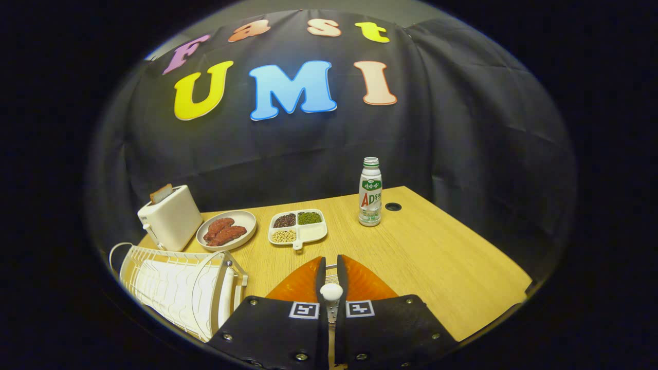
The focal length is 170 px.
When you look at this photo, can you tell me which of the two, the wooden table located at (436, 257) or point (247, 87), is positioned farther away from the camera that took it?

point (247, 87)

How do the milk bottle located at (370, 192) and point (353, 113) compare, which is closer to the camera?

the milk bottle located at (370, 192)

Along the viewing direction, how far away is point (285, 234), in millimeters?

407 mm

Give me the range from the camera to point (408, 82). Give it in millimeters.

619 mm

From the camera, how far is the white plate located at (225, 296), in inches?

7.1 in

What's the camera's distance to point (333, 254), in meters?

0.338 m

